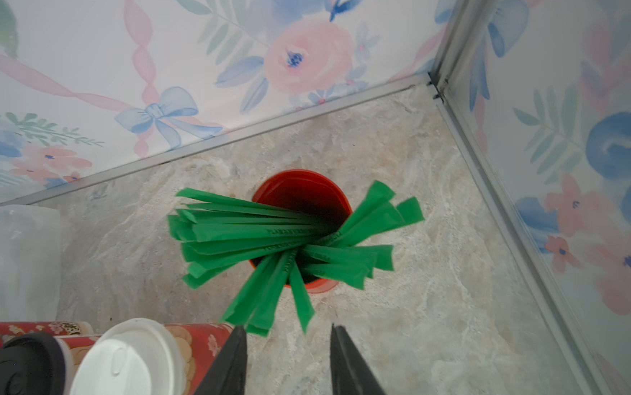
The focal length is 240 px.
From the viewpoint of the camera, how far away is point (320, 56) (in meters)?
0.393

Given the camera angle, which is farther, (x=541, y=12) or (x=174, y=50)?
(x=174, y=50)

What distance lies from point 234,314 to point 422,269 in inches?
10.95

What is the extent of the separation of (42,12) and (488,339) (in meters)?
0.633

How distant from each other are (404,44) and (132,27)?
396 millimetres

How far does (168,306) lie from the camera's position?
14.02 inches

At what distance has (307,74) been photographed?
412 millimetres

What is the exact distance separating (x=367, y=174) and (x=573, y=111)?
0.225 m

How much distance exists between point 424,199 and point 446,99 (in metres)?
0.193

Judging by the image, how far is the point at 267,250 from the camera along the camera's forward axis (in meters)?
0.208

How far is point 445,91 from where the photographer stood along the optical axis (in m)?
0.465

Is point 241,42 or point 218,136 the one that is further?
point 218,136

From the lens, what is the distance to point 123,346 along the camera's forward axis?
168 mm

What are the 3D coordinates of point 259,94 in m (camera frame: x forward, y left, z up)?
(0.423, 0.102, 0.169)

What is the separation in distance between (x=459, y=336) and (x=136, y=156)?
0.617 metres

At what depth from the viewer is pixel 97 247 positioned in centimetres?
40.5

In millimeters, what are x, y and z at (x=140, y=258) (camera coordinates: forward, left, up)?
(389, 304, -98)

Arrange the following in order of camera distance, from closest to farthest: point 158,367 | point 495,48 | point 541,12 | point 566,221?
point 158,367 → point 541,12 → point 566,221 → point 495,48

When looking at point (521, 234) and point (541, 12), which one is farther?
point (521, 234)

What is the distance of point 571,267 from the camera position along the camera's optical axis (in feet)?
1.069

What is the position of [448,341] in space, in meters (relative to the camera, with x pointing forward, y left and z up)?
(0.310, -0.160, -0.164)

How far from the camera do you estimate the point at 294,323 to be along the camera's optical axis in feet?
1.084

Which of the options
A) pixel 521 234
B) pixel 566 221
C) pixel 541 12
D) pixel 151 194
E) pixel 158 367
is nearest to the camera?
pixel 158 367
